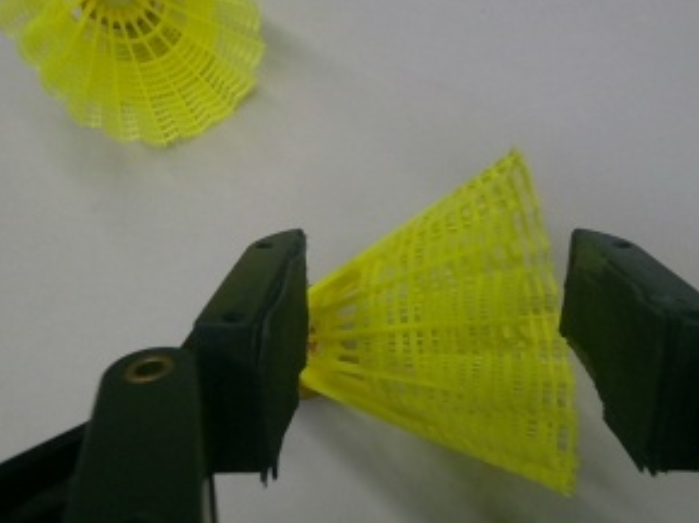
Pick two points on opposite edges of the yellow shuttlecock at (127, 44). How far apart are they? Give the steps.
Actual size ≈ 7.3 cm
Edges: (18, 44), (261, 44)
Apparent size = 261 − 18 = 243 px
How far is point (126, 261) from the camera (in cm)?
16.1
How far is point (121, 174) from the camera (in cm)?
17.7
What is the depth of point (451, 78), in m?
0.176
